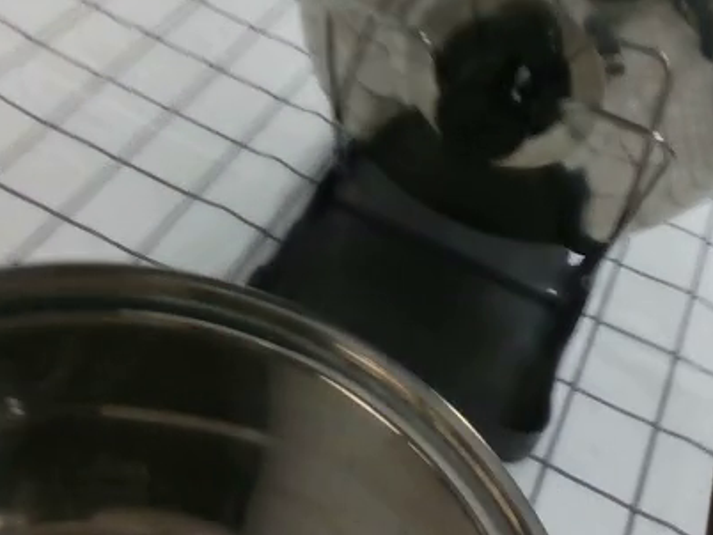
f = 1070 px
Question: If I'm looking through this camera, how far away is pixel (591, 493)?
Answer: Looks like 45.0 centimeters.

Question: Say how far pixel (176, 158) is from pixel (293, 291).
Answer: The distance is about 10.4 centimeters.

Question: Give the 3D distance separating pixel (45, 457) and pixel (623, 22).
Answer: I'd say 24.3 centimeters.

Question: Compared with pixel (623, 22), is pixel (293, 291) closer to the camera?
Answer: no

